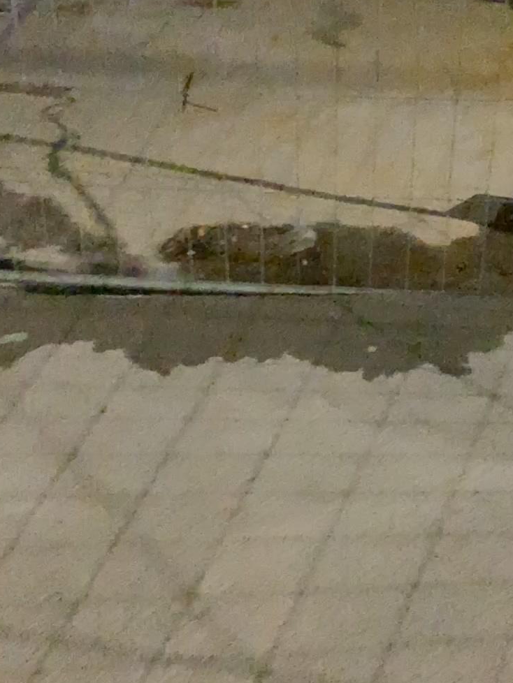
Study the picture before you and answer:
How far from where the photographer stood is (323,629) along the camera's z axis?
2.00 meters

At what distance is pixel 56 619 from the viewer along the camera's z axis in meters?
2.08

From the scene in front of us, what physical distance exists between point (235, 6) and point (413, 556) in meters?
1.54

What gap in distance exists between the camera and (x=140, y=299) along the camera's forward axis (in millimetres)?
3248

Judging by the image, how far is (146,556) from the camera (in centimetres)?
221

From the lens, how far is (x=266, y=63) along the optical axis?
118 inches

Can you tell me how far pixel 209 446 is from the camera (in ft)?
8.34

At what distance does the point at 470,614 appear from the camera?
2.00 m

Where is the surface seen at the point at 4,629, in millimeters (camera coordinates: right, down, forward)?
(-455, 524, 2062)

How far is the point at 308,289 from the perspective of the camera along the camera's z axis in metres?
3.25

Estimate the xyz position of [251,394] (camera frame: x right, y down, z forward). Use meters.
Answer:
(-0.01, 0.13, 2.73)

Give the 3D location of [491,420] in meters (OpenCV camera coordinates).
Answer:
(0.55, 0.18, 2.56)

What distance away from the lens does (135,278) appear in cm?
336
